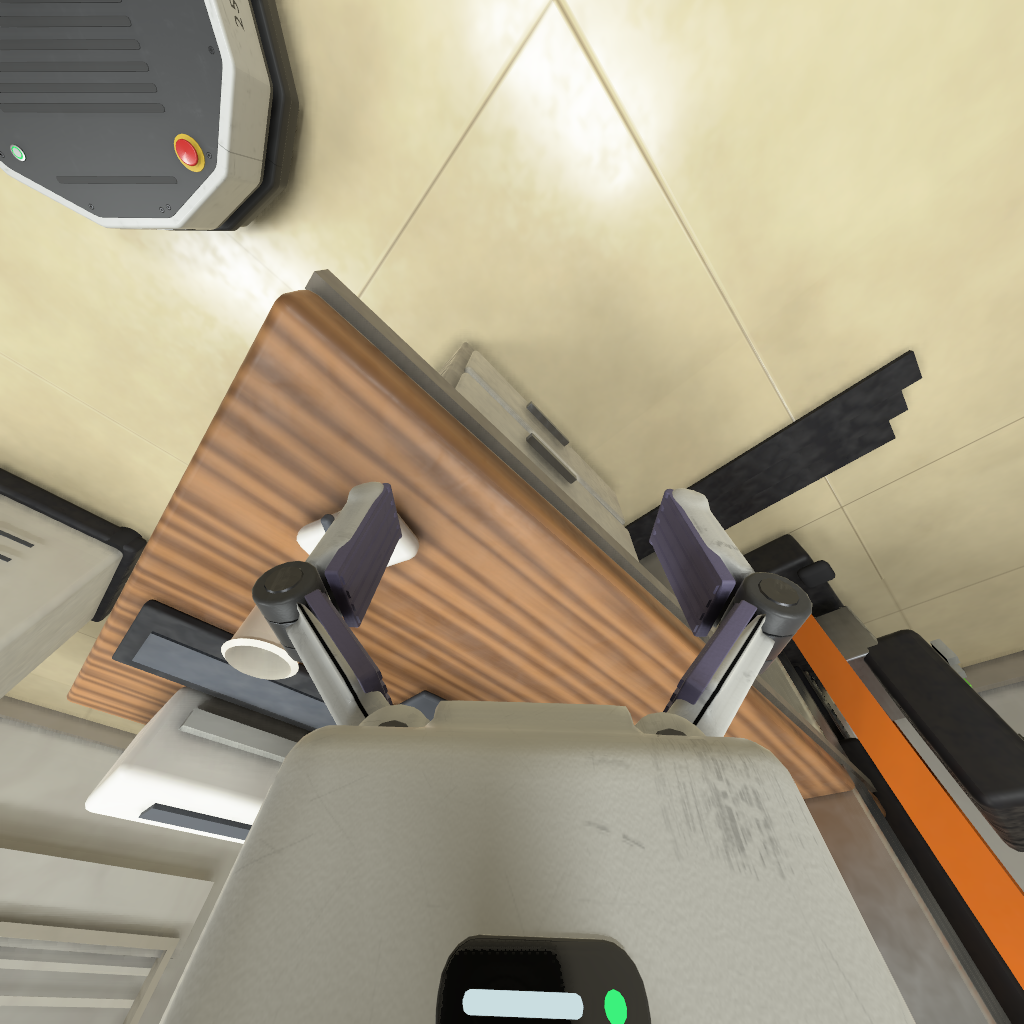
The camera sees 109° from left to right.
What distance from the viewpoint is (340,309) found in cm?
36.5

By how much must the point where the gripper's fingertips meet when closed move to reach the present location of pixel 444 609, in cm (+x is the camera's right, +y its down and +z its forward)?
(-10.8, 14.8, 41.7)

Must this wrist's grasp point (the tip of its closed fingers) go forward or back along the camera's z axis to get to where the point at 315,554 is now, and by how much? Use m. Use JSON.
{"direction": "back", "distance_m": 0.036}

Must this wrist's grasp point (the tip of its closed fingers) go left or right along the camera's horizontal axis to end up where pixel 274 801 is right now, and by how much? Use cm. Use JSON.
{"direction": "left", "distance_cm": 3.5}

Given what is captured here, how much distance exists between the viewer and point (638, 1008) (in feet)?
0.107

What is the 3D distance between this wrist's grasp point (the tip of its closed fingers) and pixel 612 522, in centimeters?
90.7

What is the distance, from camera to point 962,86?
0.717 metres

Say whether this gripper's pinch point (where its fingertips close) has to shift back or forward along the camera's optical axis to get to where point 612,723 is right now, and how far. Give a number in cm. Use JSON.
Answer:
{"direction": "back", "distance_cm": 7.9}

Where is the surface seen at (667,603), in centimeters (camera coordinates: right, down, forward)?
(26.4, 15.5, 61.7)

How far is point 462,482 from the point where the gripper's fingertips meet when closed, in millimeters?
286

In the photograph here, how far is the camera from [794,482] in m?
1.248

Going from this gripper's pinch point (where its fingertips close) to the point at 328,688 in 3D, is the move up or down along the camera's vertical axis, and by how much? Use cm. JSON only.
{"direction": "down", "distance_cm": 3.7}

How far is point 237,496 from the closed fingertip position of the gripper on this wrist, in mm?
450

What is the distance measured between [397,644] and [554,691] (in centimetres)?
30.8

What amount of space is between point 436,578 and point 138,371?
1.310 meters

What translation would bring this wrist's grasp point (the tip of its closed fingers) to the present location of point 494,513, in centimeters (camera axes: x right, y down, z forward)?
(-2.6, 0.2, 30.2)

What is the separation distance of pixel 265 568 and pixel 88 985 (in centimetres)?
390.2

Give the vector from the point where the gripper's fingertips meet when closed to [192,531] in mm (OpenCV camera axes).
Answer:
(-421, 26, 337)

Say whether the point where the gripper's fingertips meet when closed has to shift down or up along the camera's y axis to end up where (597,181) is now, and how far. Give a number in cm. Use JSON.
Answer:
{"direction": "up", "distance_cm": 74.4}

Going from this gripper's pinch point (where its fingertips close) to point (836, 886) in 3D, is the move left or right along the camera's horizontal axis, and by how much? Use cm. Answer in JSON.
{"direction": "right", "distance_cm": 3.0}
